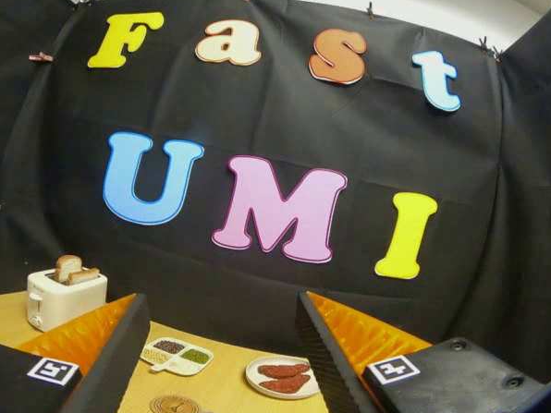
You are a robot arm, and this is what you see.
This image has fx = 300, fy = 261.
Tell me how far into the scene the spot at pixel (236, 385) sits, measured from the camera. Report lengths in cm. 52.9 centimetres
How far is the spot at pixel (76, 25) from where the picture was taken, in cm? 91.4 centimetres
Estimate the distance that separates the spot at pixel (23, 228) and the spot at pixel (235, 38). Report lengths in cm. 112.1 centimetres
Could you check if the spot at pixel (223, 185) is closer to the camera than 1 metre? Yes
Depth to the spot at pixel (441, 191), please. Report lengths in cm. 84.7 centimetres
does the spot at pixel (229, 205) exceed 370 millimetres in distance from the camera Yes
